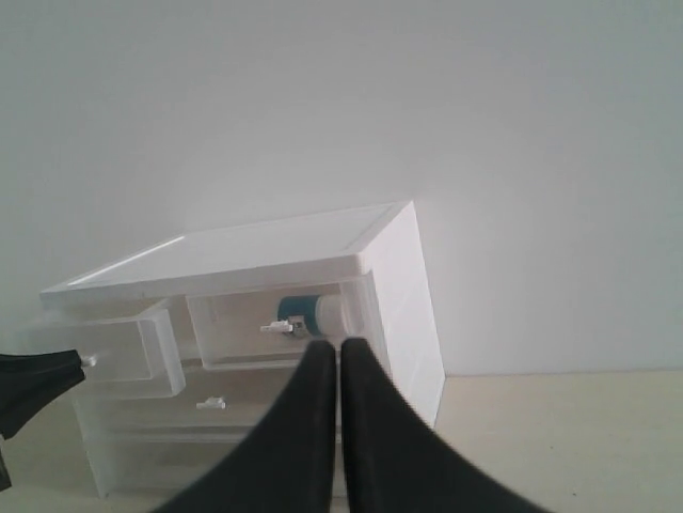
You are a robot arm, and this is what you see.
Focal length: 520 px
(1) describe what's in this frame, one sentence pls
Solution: A white cabinet with translucent drawers stands on a light surface against a plain pale wall, with a blue and white cylindrical item inside an upper drawer, black gripper fingers in front and another black tool at the left edge.
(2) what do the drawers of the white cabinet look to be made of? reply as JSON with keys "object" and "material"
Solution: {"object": "drawers", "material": "translucent plastic"}
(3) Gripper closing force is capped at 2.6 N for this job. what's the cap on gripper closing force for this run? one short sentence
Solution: The gripper closing force is capped at 2.6 N.
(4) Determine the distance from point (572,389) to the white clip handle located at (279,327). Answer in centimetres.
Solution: 37.1
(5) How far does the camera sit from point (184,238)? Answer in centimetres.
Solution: 71.8
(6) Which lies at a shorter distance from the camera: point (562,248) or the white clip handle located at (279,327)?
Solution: white clip handle located at (279,327)
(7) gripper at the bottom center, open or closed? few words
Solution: Closed or nearly closed
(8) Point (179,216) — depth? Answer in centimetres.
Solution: 74.8
